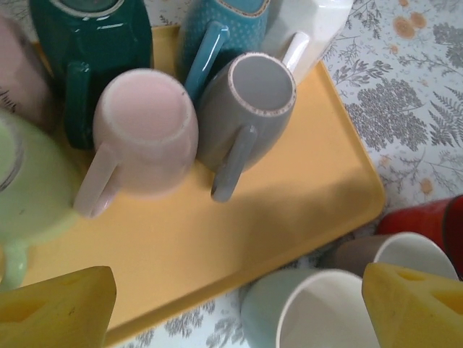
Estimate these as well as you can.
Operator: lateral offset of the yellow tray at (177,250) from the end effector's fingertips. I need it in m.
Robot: left 0.053
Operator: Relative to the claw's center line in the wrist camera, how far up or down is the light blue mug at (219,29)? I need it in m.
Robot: up 0.078
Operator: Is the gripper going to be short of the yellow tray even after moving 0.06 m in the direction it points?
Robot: yes
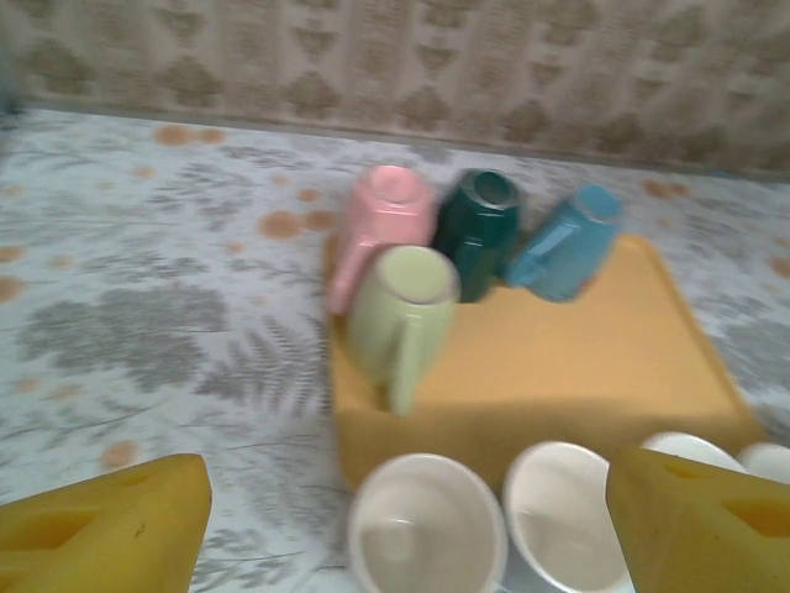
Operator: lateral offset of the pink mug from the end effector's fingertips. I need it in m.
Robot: left 0.009
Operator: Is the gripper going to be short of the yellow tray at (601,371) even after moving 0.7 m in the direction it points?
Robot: no
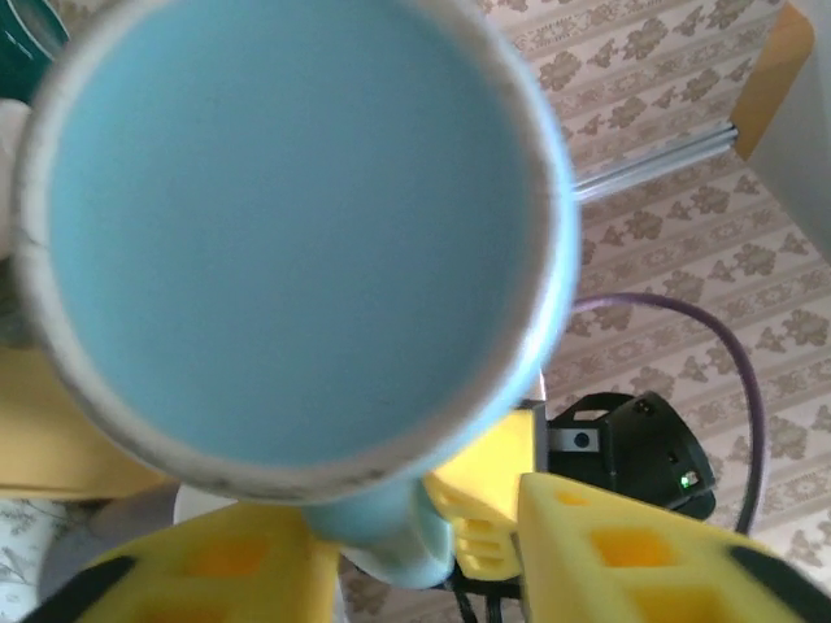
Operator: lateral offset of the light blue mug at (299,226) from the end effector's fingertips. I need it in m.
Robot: left 0.014
